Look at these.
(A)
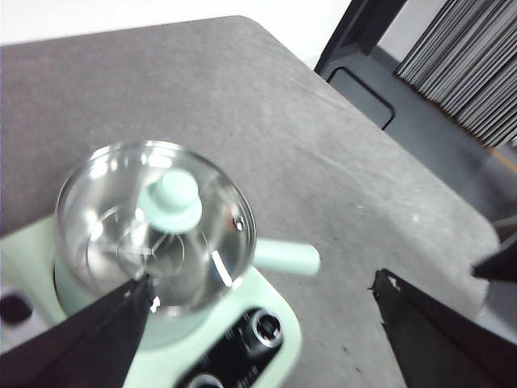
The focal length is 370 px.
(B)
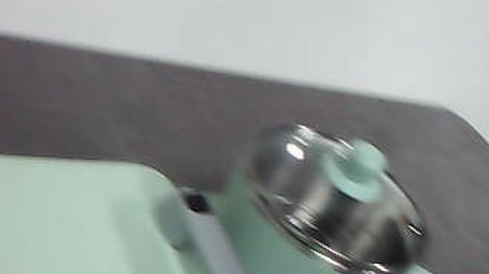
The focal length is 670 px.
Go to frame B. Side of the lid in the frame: right.
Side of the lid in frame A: left.
